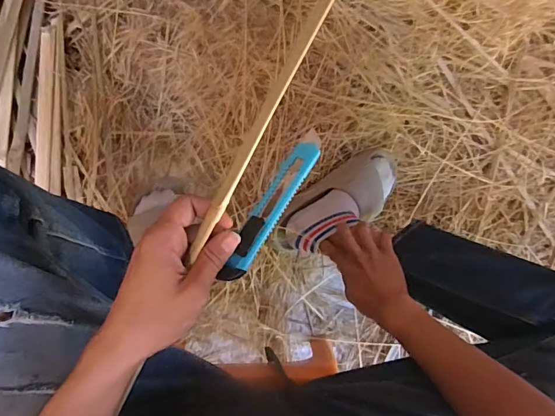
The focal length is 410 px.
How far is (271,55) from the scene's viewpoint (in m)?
0.73

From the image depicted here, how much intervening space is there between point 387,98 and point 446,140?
0.512ft

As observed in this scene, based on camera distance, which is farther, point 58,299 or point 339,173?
point 339,173

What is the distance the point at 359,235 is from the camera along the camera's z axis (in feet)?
2.07

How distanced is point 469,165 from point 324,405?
54.6 centimetres

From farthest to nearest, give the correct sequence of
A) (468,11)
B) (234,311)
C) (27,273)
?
(234,311) > (468,11) > (27,273)

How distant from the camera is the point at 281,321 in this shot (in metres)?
0.79

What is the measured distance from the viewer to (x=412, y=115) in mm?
777

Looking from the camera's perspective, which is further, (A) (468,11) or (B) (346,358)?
(B) (346,358)

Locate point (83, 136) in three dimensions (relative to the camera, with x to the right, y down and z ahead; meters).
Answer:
(-0.357, -0.132, 0.745)

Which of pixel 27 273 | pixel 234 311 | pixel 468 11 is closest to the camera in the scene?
pixel 27 273

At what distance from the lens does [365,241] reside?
625 mm

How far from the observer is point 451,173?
0.83m

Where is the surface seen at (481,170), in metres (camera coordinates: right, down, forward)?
(0.403, -0.075, 0.814)

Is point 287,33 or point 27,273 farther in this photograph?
point 287,33

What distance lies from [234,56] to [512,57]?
1.684 ft

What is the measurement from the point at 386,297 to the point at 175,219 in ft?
1.14

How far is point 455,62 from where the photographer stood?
0.78m

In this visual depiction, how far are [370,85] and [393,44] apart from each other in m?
0.08

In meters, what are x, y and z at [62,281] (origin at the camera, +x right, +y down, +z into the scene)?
(-0.196, 0.068, 0.369)

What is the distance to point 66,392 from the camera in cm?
29.6

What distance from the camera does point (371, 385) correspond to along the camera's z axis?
0.51m

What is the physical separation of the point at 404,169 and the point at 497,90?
9.28 inches
